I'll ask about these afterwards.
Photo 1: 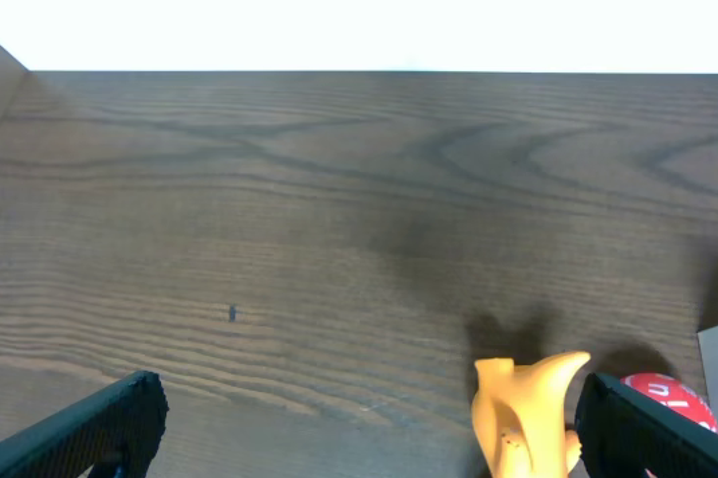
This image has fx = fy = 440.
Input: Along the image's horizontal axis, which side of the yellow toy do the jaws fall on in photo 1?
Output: Left.
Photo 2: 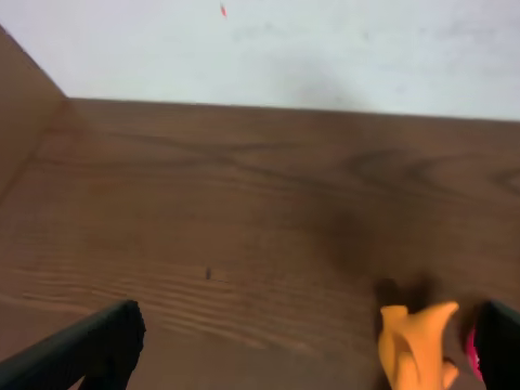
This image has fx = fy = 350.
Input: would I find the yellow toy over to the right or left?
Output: Right.
